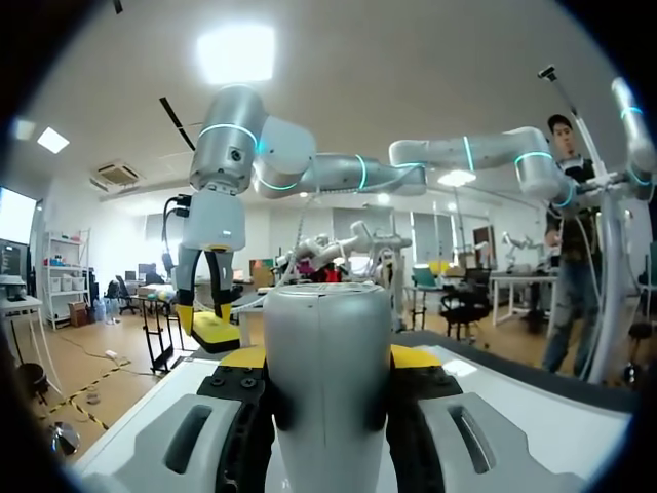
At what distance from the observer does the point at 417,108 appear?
6.203 ft

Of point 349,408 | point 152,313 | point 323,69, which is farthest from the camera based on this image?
point 152,313

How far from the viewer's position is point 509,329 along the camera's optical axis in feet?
7.17

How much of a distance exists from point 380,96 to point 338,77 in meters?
0.50

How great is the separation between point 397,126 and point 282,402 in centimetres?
288.5

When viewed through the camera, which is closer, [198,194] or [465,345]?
[198,194]

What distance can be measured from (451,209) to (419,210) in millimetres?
883

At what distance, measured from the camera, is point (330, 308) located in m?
0.07

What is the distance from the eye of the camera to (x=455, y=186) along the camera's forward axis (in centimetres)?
395.3

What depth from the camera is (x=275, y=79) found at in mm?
1452

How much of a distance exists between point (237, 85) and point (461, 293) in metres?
2.13

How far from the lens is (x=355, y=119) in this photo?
218.5 centimetres

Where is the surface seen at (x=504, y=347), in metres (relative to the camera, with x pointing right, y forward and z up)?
(1.906, 1.701, -1.045)

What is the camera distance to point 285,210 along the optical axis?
4.63m

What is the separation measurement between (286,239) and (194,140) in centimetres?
285.8

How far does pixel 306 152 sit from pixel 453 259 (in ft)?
16.62

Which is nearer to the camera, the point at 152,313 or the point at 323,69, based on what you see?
the point at 323,69

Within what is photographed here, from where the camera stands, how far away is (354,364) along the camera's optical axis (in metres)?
0.07

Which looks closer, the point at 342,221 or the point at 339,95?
the point at 339,95

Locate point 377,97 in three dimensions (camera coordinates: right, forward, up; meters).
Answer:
(0.445, 1.775, 1.613)

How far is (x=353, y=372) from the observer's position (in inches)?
2.69

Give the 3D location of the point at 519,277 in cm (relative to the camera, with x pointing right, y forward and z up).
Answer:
(250.9, 212.2, -31.9)

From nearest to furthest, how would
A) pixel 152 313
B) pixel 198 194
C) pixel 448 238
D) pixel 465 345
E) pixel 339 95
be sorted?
pixel 198 194 → pixel 465 345 → pixel 339 95 → pixel 152 313 → pixel 448 238
